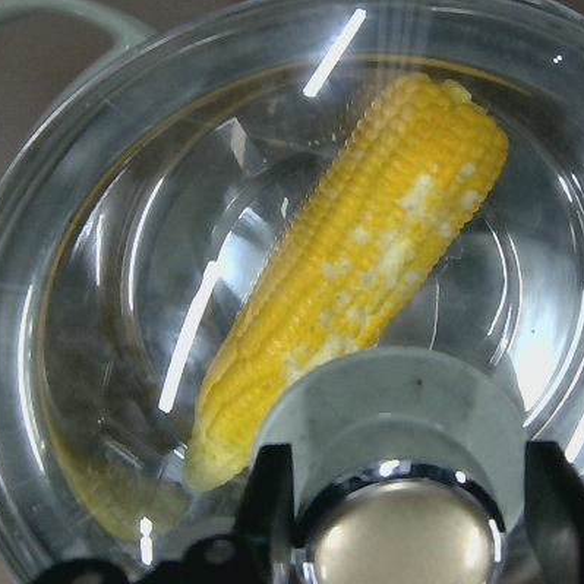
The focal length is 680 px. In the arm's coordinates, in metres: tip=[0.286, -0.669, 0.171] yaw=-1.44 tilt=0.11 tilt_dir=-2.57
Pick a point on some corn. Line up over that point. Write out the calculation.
Corn: at (419, 163)
Spot straight below the gripper: (408, 477)
Offset right in the picture ≈ 0.012 m
Offset up in the picture ≈ 0.066 m
Picture right, in the arm's axes = (cos(yaw), sin(yaw)) = (cos(-1.44), sin(-1.44)) = (0.130, -0.991)
Picture up, in the arm's axes = (-sin(yaw), cos(yaw)) = (0.991, 0.130)
Move = offset right × picture right + offset up × picture up = 0.012 × (0.130, -0.991) + 0.066 × (0.991, 0.130) = (0.067, -0.003) m
Target = tip + move = (0.286, -0.669) + (0.067, -0.003) = (0.353, -0.672) m
Distance to move = √(0.067² + (-0.003)²) = 0.067 m
Lined up to begin with (within 0.02 m)? 0.067 ≥ 0.02, so no
